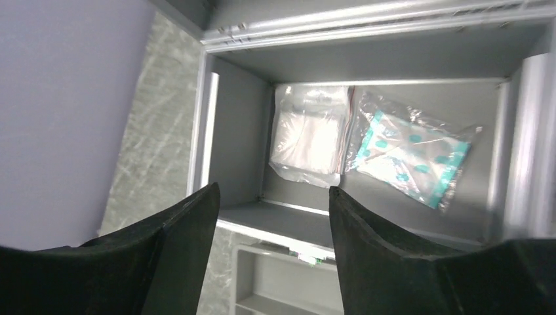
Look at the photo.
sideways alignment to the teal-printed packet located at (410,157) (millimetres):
right 128
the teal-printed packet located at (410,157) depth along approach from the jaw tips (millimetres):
94
